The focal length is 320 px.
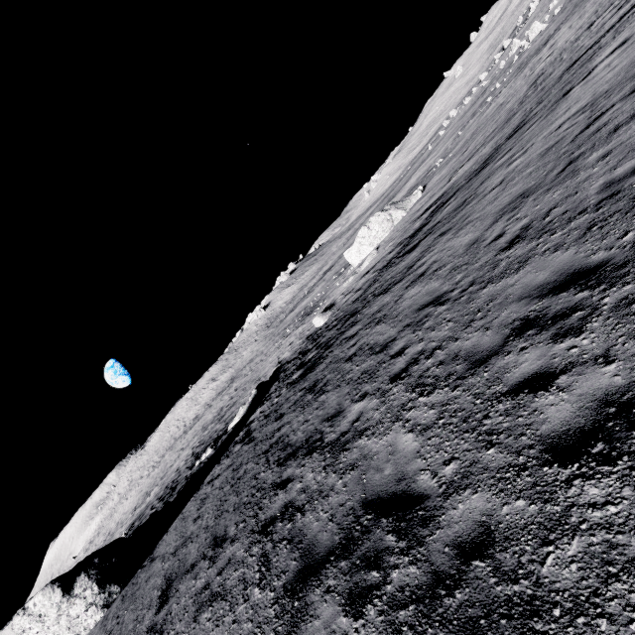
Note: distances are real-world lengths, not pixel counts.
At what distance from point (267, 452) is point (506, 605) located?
875cm

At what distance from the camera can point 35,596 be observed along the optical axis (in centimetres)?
1062

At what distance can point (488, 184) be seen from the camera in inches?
518

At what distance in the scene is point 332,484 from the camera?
5.83 metres

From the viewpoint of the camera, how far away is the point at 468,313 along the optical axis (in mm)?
6598

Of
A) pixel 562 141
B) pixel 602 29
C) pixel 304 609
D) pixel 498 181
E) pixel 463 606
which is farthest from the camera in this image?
pixel 602 29

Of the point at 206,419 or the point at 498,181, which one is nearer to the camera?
the point at 498,181

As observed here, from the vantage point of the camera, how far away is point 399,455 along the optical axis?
16.3 feet

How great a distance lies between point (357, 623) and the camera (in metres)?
3.36

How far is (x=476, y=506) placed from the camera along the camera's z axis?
3.33 m

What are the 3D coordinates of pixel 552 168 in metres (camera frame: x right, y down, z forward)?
(6.54, -4.16, 8.84)

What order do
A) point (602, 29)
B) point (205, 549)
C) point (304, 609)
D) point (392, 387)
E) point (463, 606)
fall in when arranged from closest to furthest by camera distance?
point (463, 606)
point (304, 609)
point (392, 387)
point (205, 549)
point (602, 29)

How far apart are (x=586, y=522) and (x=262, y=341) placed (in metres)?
65.3

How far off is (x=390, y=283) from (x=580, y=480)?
1228 centimetres

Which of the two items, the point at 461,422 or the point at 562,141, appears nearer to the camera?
the point at 461,422

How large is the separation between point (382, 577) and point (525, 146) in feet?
50.1

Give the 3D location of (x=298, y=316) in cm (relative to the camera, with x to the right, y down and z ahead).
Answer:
(-277, -21, 4541)

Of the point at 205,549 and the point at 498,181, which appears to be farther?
the point at 498,181

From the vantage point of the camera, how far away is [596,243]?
4945mm

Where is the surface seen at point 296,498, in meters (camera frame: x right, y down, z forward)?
(-0.44, 3.70, 6.49)

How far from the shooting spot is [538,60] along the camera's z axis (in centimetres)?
2547

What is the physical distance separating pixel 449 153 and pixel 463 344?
35828 mm

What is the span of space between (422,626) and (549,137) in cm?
1405
